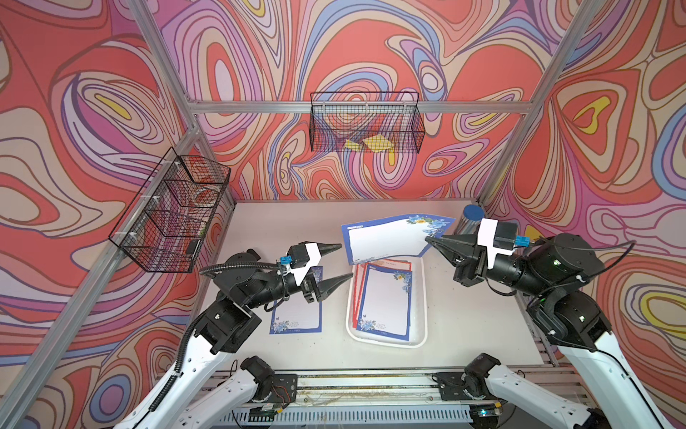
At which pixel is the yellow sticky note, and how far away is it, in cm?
(377, 143), 92.6 cm
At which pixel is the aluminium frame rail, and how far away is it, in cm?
(194, 106), 89.0 cm
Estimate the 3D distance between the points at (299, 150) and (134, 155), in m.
0.541
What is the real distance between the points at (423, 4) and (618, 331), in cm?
99.1
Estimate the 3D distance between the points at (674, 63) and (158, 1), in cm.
121.7
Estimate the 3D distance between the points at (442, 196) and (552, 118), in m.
0.513
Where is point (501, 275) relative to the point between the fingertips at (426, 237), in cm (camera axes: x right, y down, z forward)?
10.9, 6.0, -4.5
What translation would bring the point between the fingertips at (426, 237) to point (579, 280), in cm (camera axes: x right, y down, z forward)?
17.1, 5.2, -12.1
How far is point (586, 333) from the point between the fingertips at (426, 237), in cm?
26.2
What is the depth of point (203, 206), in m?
0.838
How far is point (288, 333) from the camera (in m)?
0.850
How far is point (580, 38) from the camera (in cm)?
74.8
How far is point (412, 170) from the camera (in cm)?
115.7
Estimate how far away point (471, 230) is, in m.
0.943
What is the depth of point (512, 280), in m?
0.442
